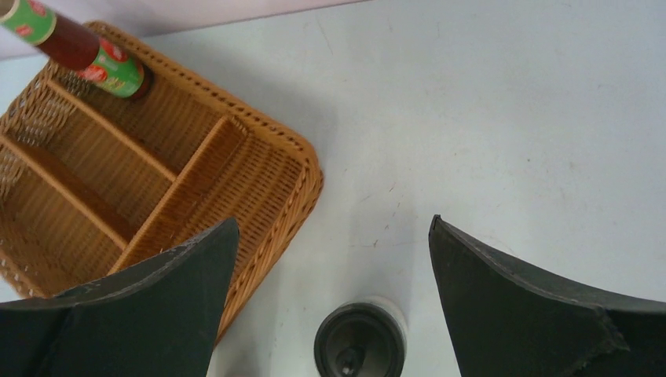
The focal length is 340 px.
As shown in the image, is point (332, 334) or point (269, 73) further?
point (269, 73)

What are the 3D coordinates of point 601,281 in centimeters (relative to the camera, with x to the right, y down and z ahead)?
(23.9, 8.4, 30.1)

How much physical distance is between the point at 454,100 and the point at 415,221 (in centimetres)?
14.2

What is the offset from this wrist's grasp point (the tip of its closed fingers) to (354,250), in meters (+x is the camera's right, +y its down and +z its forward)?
(0.021, 0.047, 0.204)

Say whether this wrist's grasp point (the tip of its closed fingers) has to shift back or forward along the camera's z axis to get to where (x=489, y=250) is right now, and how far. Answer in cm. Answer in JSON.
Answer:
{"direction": "back", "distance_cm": 4.4}

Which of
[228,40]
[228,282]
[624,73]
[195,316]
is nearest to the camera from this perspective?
[195,316]

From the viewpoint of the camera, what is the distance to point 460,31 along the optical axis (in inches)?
15.50

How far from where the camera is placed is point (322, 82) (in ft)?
1.357

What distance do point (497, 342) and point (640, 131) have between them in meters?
0.361

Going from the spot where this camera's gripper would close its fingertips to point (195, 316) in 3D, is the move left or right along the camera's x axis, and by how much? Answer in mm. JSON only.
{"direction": "left", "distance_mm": 41}

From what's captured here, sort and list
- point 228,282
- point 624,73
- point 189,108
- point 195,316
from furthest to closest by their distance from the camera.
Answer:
point 189,108
point 624,73
point 228,282
point 195,316

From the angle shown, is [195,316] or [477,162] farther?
[477,162]

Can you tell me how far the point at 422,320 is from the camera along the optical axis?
1.059 ft

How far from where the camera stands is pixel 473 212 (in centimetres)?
33.9

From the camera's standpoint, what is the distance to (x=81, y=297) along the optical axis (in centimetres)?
6.8

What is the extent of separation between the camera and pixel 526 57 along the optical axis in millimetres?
369

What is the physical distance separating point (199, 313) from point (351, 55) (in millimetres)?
376

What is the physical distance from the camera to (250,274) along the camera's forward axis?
0.306 metres

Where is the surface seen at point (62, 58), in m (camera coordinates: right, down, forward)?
(-0.291, -0.139, 0.357)

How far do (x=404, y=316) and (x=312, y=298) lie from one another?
0.093m

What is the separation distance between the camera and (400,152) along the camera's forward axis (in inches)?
14.57

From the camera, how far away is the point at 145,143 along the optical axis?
434 millimetres

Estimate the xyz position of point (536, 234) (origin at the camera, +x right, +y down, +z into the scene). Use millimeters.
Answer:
(192, 44, 322)

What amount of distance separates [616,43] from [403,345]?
1.253ft

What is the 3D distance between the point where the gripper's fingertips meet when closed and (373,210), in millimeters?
214

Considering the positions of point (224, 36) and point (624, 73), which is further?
point (224, 36)

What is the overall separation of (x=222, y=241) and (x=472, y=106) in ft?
1.069
